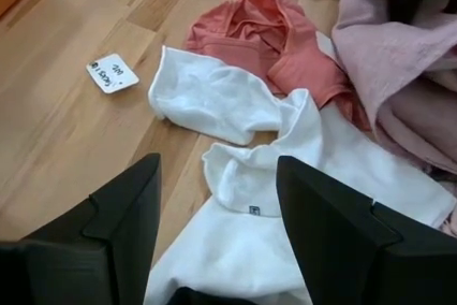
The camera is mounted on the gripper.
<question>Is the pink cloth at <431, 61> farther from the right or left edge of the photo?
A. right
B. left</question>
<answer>B</answer>
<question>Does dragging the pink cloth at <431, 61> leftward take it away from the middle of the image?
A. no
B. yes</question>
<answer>A</answer>
